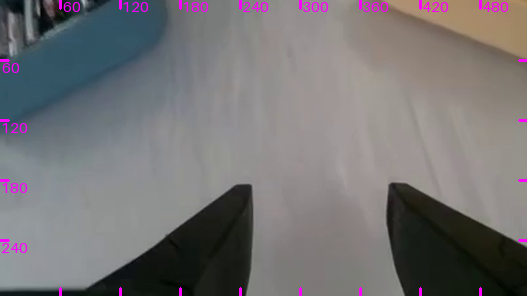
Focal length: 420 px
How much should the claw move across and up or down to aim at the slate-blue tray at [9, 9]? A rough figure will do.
The end effector points straight at the slate-blue tray at [9, 9] after shifting 17cm to the left and 4cm up.
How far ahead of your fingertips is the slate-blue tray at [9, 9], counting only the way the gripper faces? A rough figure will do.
The forward distance from the fingertips along the gripper's pointing direction to the slate-blue tray at [9, 9] is 16cm.
